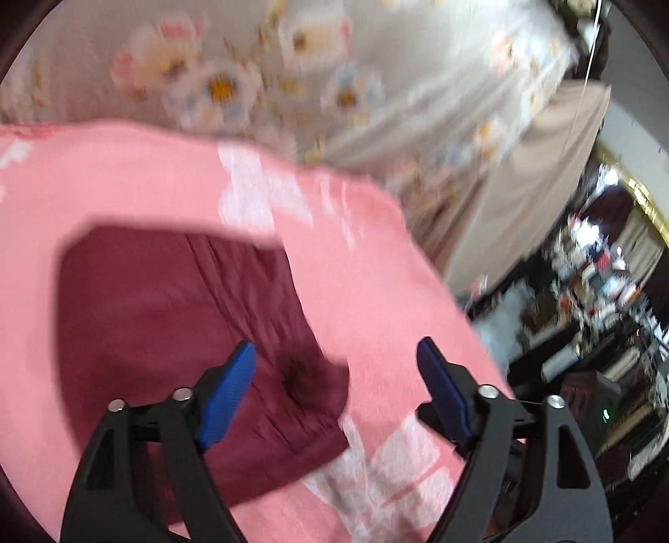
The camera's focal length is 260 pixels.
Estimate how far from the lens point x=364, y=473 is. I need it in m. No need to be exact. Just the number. 0.24
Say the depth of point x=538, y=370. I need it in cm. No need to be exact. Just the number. 179
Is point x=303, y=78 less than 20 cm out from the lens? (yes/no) no
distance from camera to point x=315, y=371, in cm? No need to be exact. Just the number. 30
